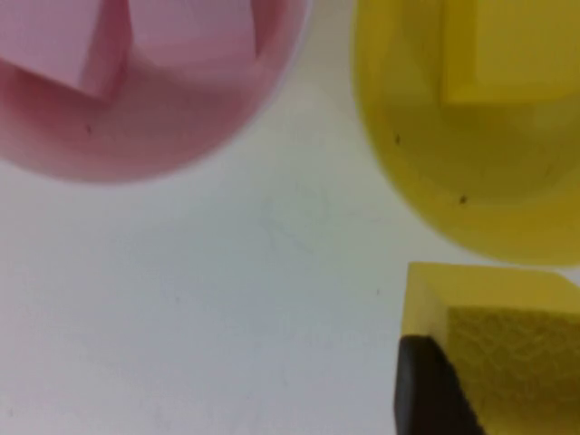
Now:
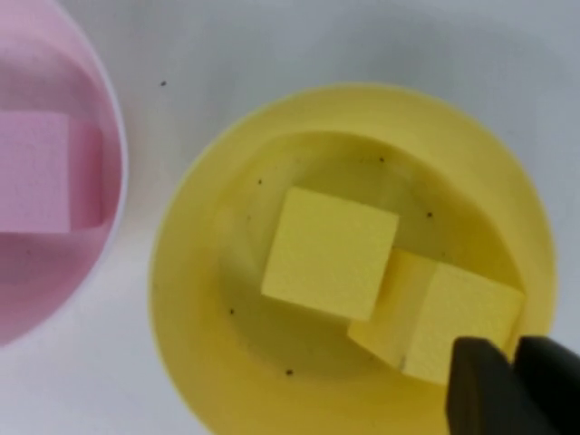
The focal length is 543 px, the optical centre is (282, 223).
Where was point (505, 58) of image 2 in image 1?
out of view
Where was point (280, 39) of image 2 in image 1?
out of view
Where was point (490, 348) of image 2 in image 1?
on the gripper
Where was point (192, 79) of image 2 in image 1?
out of view
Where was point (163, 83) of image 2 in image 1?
out of view
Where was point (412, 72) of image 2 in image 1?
out of view
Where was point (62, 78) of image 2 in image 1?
out of view
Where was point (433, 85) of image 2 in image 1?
out of view
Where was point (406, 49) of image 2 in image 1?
out of view
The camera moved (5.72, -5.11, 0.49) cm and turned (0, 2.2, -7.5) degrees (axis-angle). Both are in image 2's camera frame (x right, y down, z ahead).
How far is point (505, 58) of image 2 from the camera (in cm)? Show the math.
Same point in image 1: out of view, so can't triangulate
Depth ≈ 21.5 cm
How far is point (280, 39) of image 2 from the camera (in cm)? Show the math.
Same point in image 1: out of view, so can't triangulate
Depth ≈ 21.0 cm
